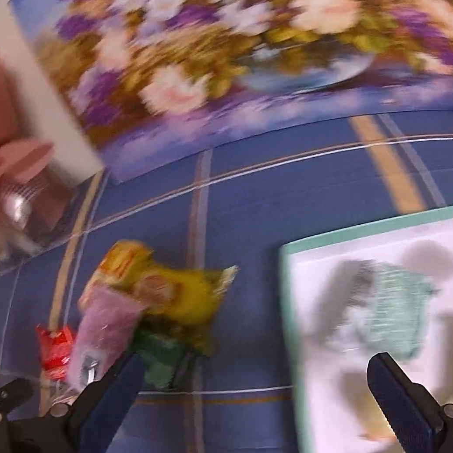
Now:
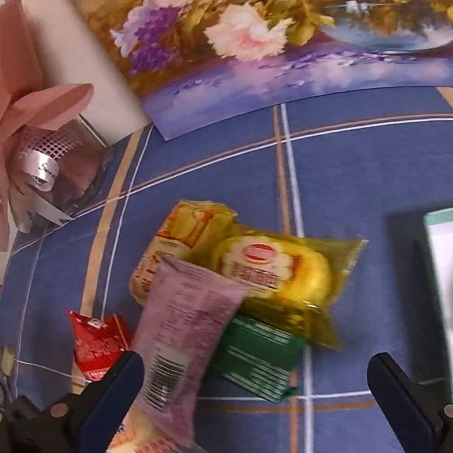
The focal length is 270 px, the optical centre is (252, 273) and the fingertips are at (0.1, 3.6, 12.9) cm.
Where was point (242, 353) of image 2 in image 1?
[145, 356]
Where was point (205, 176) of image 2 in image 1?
[142, 217]
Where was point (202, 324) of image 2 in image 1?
[113, 333]
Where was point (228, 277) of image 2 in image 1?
[137, 299]
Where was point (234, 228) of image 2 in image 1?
[149, 262]
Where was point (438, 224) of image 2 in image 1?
[302, 252]
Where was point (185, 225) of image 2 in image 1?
[116, 260]
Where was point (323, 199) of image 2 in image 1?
[222, 235]
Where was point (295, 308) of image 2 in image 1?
[179, 323]
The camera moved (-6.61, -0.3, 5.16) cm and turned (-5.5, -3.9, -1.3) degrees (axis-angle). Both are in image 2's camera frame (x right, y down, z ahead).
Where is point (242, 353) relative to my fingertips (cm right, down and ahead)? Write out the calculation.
Same point in image 1: (145, 356)
Lens distortion: too large to triangulate
Depth ≈ 15.4 cm
Right of the camera = (x − centre x) × depth / focal length = (242 − 252) × 15.4 / 270 = -0.6 cm
Down from the camera = (y − centre y) × depth / focal length = (353 − 273) × 15.4 / 270 = 4.6 cm
From the fingertips = (right, down, depth) − fingertips = (-0.6, 4.6, 15.4) − (0.1, 3.6, 12.9) = (-0.7, 1.0, 2.5) cm
Between the fingers? no
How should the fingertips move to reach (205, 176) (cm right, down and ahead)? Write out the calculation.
Same point in image 1: (142, 217)
Lens distortion: too large to triangulate
Depth ≈ 25.9 cm
Right of the camera ≈ -4.8 cm
Down from the camera ≈ -9.9 cm
From the fingertips = (right, down, depth) − fingertips = (-4.8, -9.9, 25.9) − (0.1, 3.6, 12.9) = (-4.9, -13.5, 13.0) cm
Between the fingers? no
